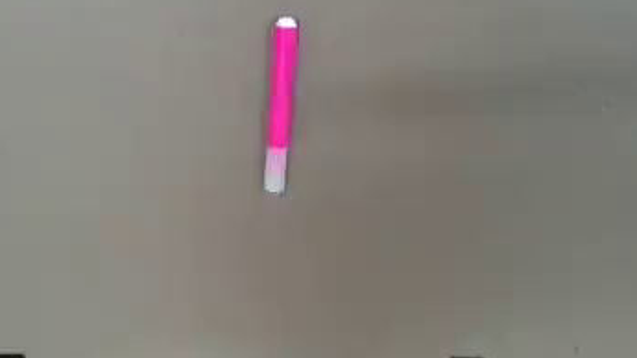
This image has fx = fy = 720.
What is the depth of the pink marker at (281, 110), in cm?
55.1
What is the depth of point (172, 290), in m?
0.587
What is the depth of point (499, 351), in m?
0.614
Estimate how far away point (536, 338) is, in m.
0.611
